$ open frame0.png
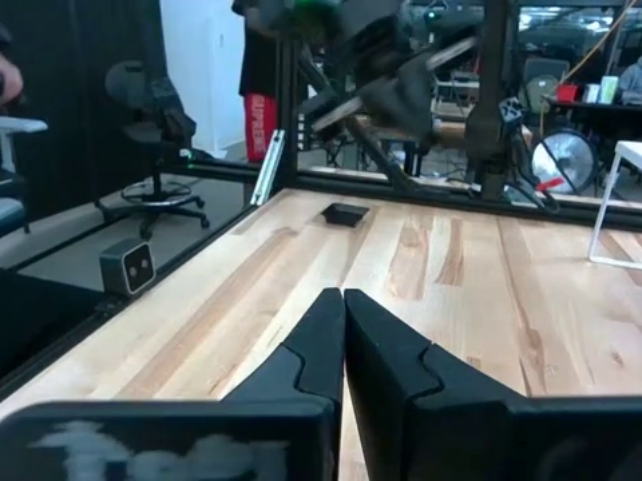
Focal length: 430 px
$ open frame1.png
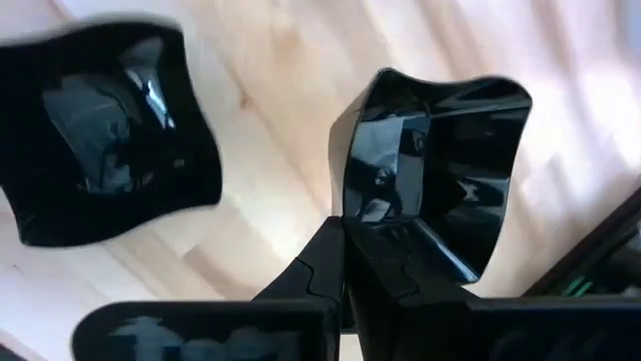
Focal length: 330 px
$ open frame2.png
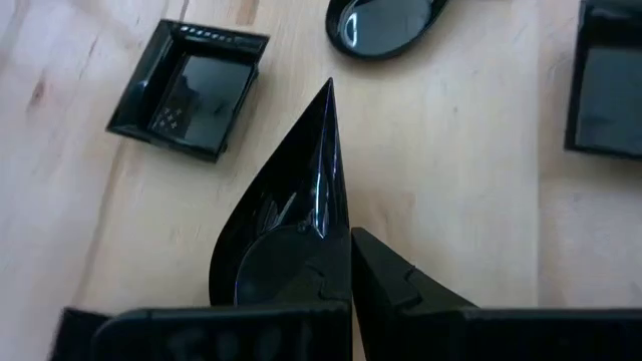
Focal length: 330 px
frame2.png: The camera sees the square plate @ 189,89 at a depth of 159 millimeters.
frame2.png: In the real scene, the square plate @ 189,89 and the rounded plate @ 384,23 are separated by 99 millimeters, point to point.
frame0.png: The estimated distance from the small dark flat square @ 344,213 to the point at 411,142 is 279 millimeters.
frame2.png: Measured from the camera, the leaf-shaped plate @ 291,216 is 116 millimeters away.
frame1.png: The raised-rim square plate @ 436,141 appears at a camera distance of 151 millimeters.
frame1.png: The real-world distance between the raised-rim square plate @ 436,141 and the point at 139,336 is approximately 141 millimeters.
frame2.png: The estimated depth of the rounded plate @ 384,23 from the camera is 149 millimeters.
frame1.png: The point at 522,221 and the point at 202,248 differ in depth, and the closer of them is the point at 202,248.
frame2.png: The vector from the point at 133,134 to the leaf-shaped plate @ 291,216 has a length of 91 millimeters.
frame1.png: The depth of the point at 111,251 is 183 millimeters.
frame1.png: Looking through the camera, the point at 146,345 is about 36 millimeters away.
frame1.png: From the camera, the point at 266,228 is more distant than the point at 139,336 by 171 millimeters.
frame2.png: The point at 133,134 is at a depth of 150 millimeters.
